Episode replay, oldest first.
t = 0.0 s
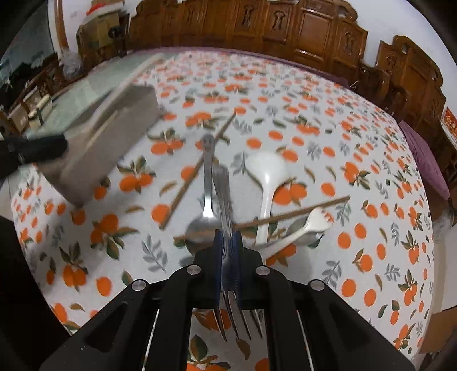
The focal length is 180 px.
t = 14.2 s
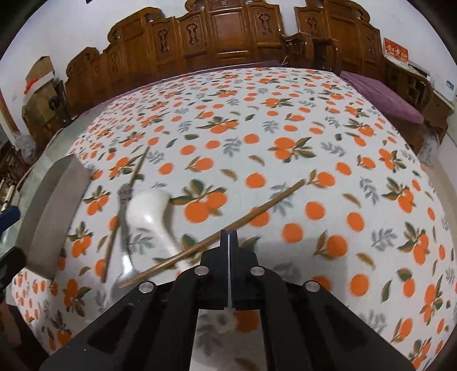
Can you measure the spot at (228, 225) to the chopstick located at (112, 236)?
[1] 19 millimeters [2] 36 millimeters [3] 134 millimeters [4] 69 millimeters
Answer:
[3] 134 millimeters
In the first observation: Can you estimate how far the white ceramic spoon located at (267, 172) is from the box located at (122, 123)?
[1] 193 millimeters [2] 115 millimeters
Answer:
[1] 193 millimeters
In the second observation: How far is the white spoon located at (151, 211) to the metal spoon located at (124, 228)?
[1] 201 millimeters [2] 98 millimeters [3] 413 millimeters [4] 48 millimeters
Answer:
[4] 48 millimeters
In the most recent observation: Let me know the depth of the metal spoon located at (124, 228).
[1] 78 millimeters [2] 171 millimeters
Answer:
[2] 171 millimeters
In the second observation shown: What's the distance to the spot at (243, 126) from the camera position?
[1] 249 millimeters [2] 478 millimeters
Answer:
[1] 249 millimeters
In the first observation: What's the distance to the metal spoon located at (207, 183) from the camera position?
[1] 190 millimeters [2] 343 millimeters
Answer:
[1] 190 millimeters
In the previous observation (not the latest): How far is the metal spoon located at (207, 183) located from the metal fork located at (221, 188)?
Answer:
18 millimeters
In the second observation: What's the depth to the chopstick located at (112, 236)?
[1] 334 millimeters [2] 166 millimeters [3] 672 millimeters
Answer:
[2] 166 millimeters
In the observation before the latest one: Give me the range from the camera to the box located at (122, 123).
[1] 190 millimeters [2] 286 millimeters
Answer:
[1] 190 millimeters
